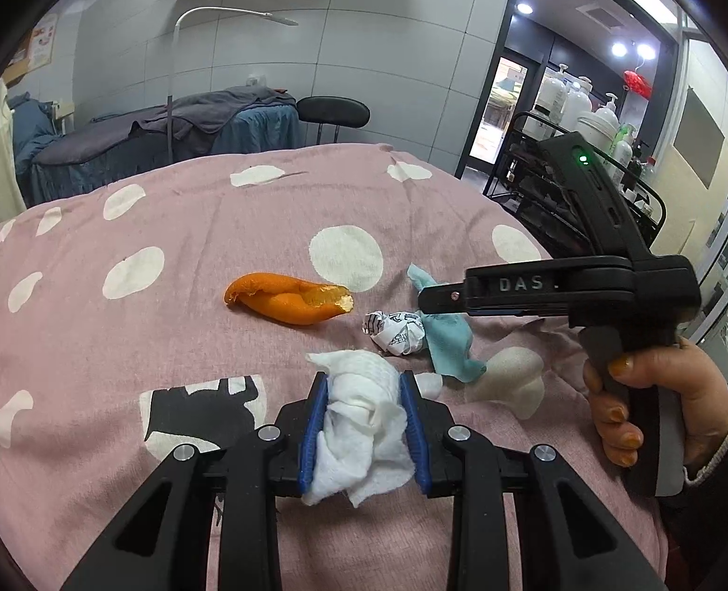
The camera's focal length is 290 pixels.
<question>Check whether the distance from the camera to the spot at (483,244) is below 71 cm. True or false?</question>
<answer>True.</answer>
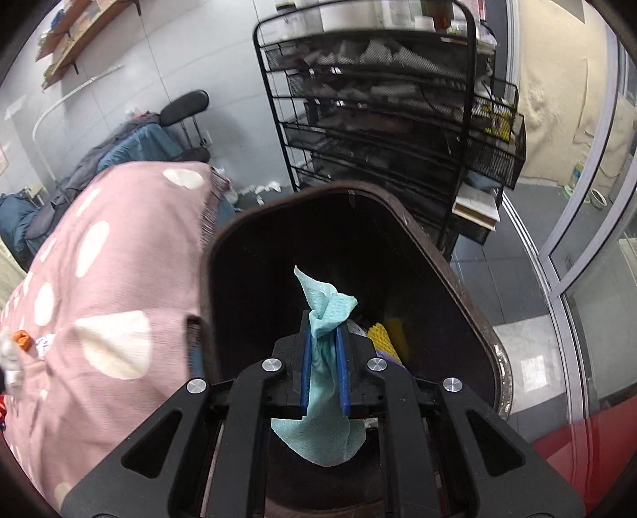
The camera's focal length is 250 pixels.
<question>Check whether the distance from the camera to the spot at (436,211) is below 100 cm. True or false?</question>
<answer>True.</answer>
